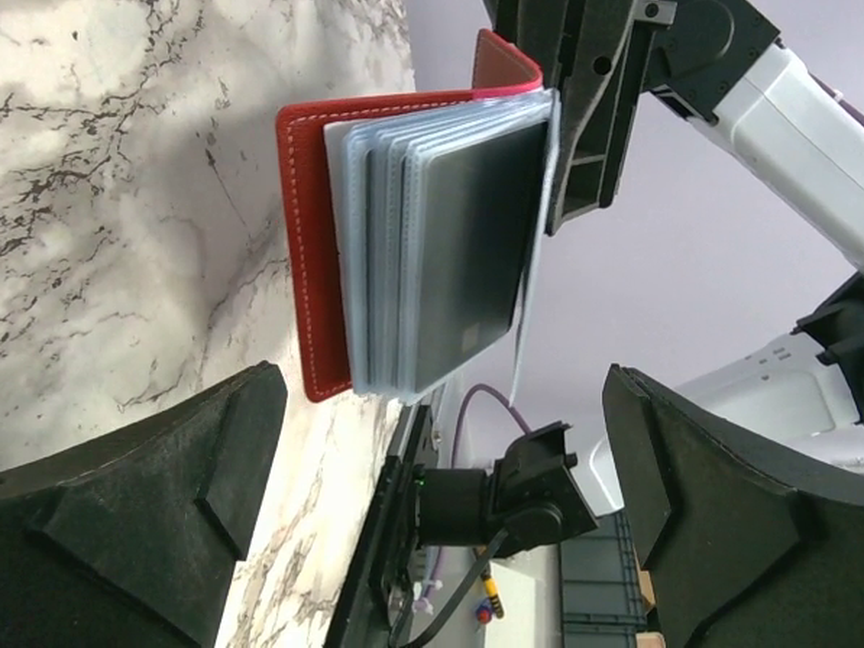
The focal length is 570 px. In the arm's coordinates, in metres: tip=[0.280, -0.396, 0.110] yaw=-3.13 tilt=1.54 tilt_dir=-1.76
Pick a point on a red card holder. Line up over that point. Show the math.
Red card holder: at (502, 70)
Spot straight below the gripper: (118, 397)
Gap right in the image ~ 0.008 m
Gap up in the image ~ 0.126 m
Image right, in the arm's axes = (cos(yaw), sin(yaw)) = (cos(-3.13), sin(-3.13)) = (-1.000, -0.012)
Image up, in the arm's axes = (-sin(yaw), cos(yaw)) = (0.012, -1.000)
Move = gap right * image right + gap up * image up = 0.008 * (-1.000, -0.012) + 0.126 * (0.012, -1.000) = (-0.006, -0.126) m
Target = tip + move = (0.280, -0.396) + (-0.006, -0.126) = (0.274, -0.522) m
Length of the move = sqrt((-0.006)**2 + (-0.126)**2) = 0.126 m
Already lined up (within 0.02 m)? 0.126 >= 0.02, so no
